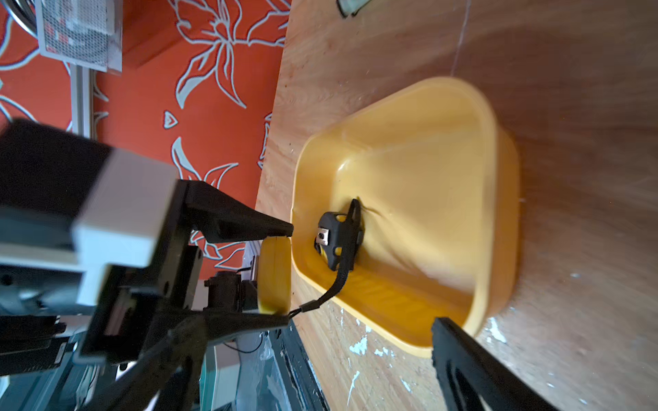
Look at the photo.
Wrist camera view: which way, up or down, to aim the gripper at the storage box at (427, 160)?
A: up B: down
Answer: A
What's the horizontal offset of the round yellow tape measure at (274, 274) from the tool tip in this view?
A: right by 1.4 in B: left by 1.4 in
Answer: B
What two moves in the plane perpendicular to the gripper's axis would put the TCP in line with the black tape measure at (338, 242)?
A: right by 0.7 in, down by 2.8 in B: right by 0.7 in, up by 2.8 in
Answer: A
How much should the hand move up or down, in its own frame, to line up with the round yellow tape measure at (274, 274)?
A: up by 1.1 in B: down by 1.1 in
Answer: B
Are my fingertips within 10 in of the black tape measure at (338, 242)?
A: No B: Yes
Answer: B
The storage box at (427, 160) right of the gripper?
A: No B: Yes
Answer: B
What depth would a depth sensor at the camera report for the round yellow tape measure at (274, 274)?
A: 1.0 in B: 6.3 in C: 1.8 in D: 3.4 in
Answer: B
